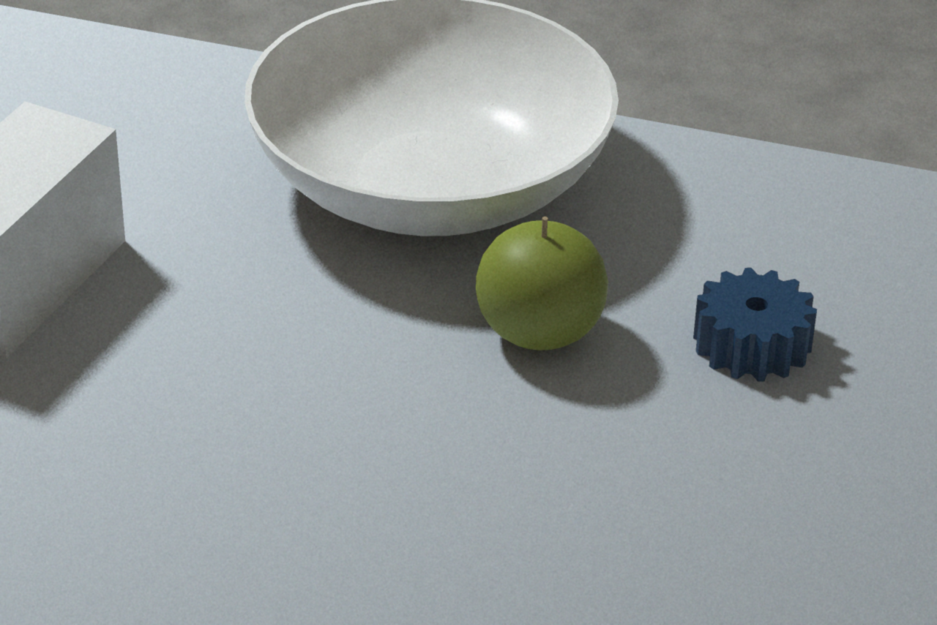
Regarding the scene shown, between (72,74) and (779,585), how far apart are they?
0.506m

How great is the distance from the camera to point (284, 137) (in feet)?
3.997

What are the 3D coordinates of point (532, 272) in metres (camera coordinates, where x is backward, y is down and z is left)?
(-1.091, -0.018, -0.028)

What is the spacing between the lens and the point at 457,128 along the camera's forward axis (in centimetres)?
125.9

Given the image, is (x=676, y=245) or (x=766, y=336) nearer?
(x=766, y=336)

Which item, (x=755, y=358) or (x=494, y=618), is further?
(x=755, y=358)

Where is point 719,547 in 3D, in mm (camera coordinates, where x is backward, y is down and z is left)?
(-1026, 98, -105)

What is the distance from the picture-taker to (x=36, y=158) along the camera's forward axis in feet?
3.695

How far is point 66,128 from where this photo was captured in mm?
1146

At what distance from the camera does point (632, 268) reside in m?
1.176

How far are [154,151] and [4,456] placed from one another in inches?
9.33

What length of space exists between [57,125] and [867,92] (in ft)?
4.624

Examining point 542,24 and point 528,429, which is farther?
point 542,24

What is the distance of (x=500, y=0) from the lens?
2547 millimetres

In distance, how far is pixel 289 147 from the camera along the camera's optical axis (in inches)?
47.87

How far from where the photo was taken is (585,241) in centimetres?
110.9

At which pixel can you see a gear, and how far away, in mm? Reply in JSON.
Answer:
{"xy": [755, 324], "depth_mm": 1107}

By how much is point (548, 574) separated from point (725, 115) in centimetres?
142.2
